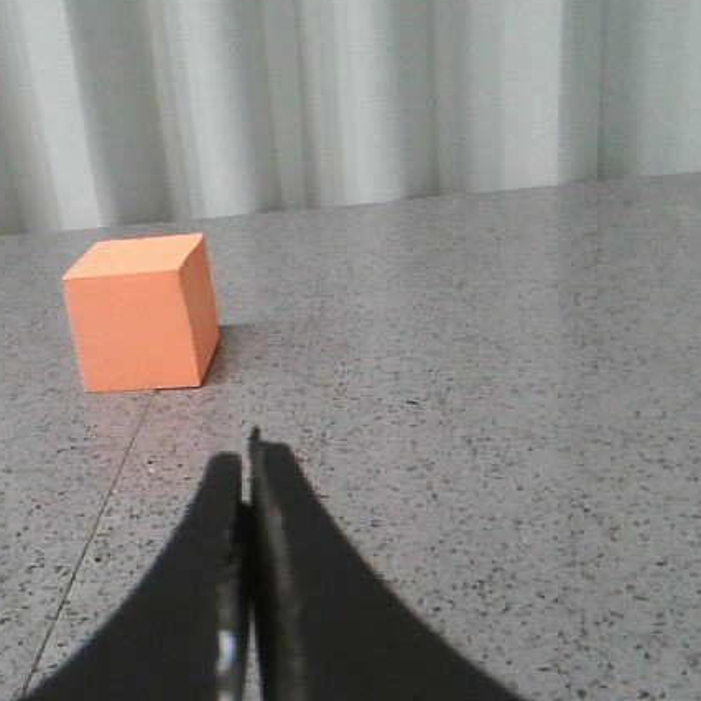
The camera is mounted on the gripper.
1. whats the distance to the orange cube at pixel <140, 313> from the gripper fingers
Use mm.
About 281 mm
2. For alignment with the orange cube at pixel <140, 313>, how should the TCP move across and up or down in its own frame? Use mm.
Left 52 mm; down 79 mm
